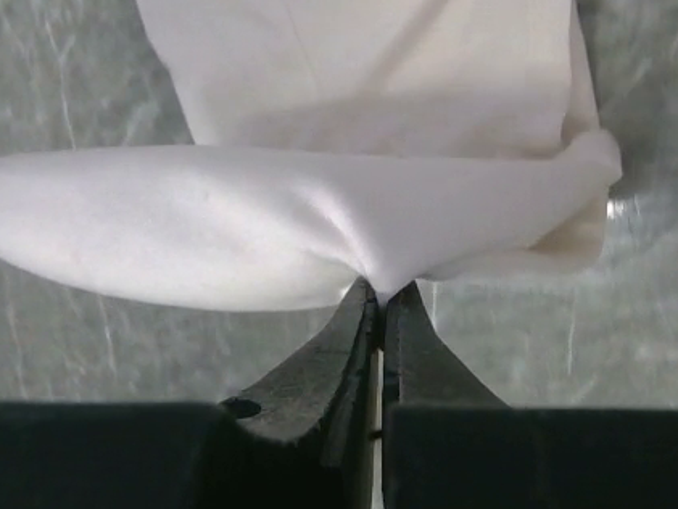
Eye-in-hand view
Need depth of the surface at column 603, row 182 from the camera. [cm] Format: JSON
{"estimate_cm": 24.0}
How far back from the lens is the surface at column 603, row 400? [cm] Format: JSON
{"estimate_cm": 31.5}
What depth does the camera see the surface at column 628, row 49 at? [cm] Format: JSON
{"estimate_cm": 24.5}
Out of the surface at column 359, row 377 and the surface at column 39, row 52, which is closer in? Format: JSON
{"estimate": "surface at column 359, row 377"}
Give an estimate of the distance between the surface at column 603, row 182 and the surface at column 611, row 368. [cm] Format: JSON
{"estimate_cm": 11.1}
Range to the surface at column 227, row 2? [cm] Format: JSON
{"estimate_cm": 33.7}
